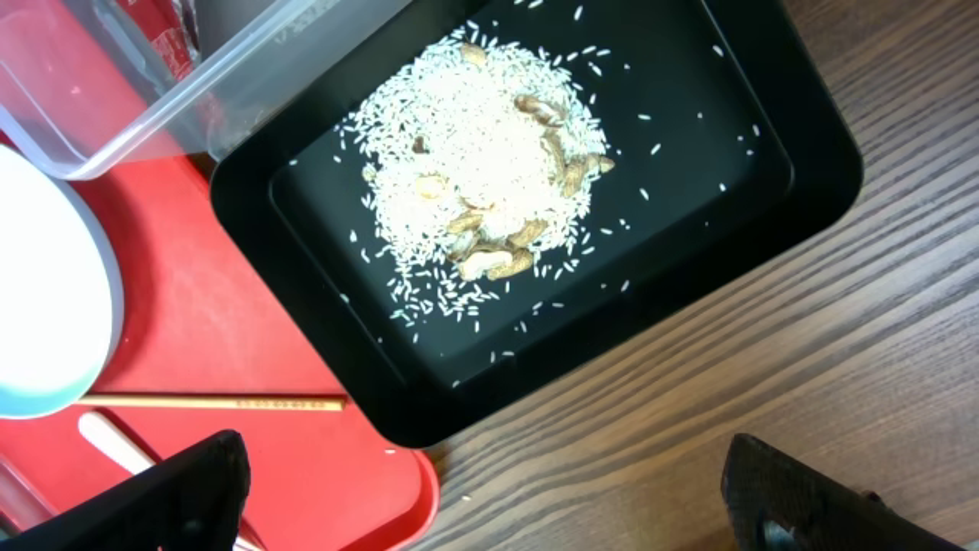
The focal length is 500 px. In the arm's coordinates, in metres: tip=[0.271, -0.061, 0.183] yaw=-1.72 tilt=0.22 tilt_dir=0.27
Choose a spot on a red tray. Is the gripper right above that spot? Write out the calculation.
Red tray: at (344, 495)
Going straight down, the gripper lands at: (517, 260)
Error right in the image ≈ -0.113 m
Error up in the image ≈ -0.167 m
Image right, in the arm's axes = (cos(yaw), sin(yaw)) = (cos(-1.72), sin(-1.72)) = (-0.149, -0.989)
Image up, in the arm's axes = (-sin(yaw), cos(yaw)) = (0.989, -0.149)
Move = error right * image right + error up * image up = -0.113 * (-0.149, -0.989) + (-0.167) * (0.989, -0.149) = (-0.148, 0.137) m
New position = tip + move = (0.271, -0.061) + (-0.148, 0.137) = (0.123, 0.076) m
Length of the move = sqrt((-0.148)^2 + 0.137^2) = 0.202 m
Lined up (within 0.02 m)? 0.202 >= 0.02, so no
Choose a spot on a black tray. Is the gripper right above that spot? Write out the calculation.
Black tray: at (426, 387)
Going straight down, the gripper lands at: (517, 260)
Error right in the image ≈ -0.054 m
Error up in the image ≈ -0.083 m
Image right, in the arm's axes = (cos(yaw), sin(yaw)) = (cos(-1.72), sin(-1.72)) = (-0.149, -0.989)
Image up, in the arm's axes = (-sin(yaw), cos(yaw)) = (0.989, -0.149)
Move = error right * image right + error up * image up = -0.054 * (-0.149, -0.989) + (-0.083) * (0.989, -0.149) = (-0.074, 0.066) m
New position = tip + move = (0.271, -0.061) + (-0.074, 0.066) = (0.197, 0.005) m
Length of the move = sqrt((-0.074)^2 + 0.066^2) = 0.099 m
Lined up (within 0.02 m)? 0.099 >= 0.02, so no
